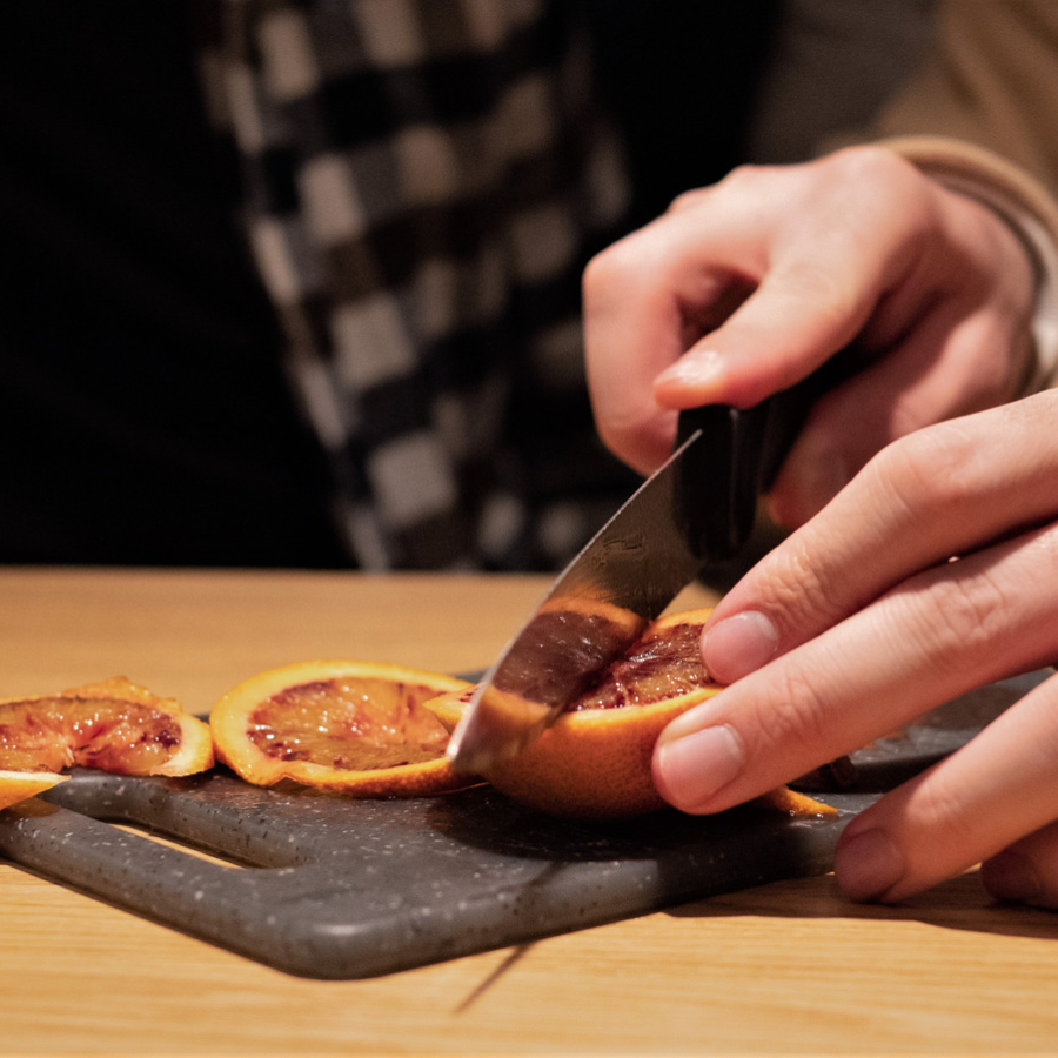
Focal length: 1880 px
- Estimate depth: the knife at pixel (631, 570). Answer in centimetres.
- 42.7 centimetres
- Work out how far the halved blood orange at pixel (614, 732) is from the camera's viewpoint. Answer in centimetres.
- 38.5 centimetres
